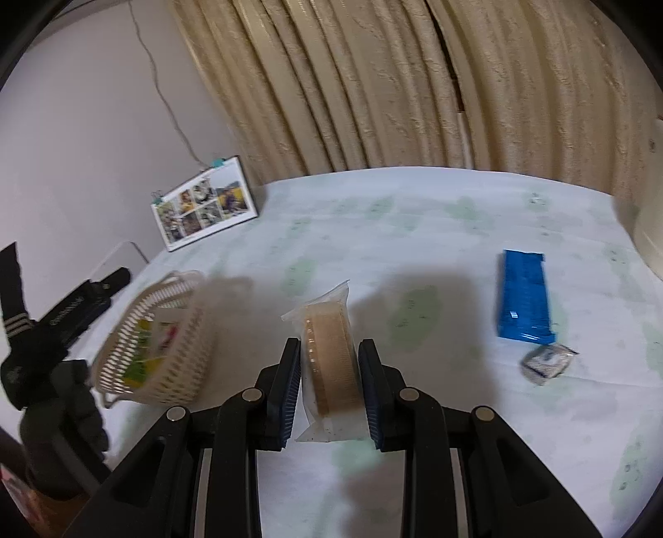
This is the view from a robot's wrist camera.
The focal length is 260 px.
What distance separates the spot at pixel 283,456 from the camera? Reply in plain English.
6.0 inches from the camera.
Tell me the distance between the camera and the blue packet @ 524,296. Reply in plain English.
About 6.2 inches.
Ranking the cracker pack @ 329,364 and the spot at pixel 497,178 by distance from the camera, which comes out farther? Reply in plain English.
the spot at pixel 497,178
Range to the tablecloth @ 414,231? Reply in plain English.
11.7 inches from the camera.
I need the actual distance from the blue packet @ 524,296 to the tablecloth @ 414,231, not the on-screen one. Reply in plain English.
It comes to 6.5 inches.
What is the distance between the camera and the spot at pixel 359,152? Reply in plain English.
I'd say 31.7 inches.
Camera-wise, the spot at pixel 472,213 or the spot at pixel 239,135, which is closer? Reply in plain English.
The spot at pixel 472,213, by the look of it.
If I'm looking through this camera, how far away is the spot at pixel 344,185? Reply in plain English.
Roughly 17.3 inches from the viewpoint.
